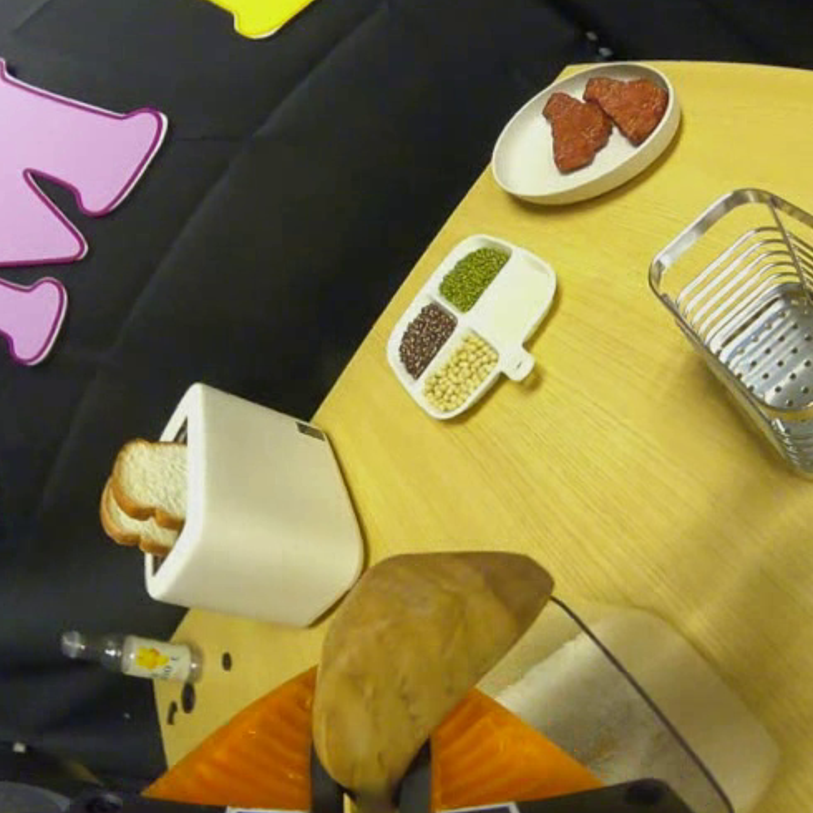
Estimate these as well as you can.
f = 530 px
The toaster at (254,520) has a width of 16 cm.
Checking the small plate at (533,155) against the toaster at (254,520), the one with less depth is the toaster.
